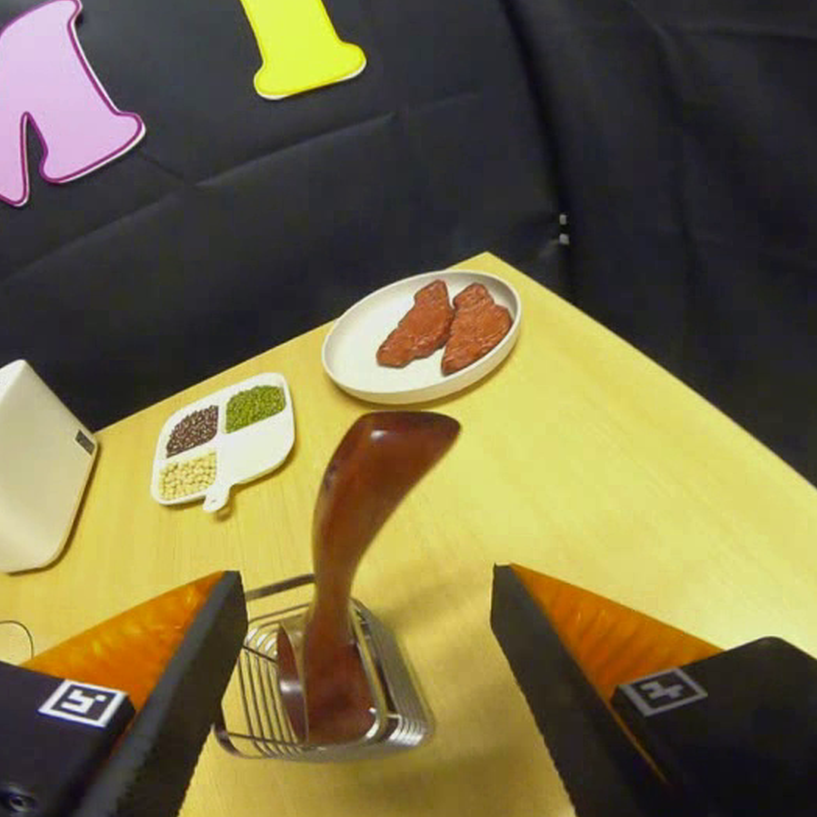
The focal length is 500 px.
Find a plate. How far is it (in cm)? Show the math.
Location: (382, 384)
Edges: (326, 370), (521, 305)
Size in pixels = √((521 - 326)² + (370 - 305)²) = 206 px
Actual size ≈ 20.1 cm
Distance = focal length · actual size / size in pixels = 500 · 20.1 / 206 = 48.8 cm
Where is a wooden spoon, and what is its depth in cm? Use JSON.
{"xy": [328, 696], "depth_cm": 15.0}
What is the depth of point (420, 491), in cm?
34.4
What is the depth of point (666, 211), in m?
0.626
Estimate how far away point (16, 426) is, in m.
0.433
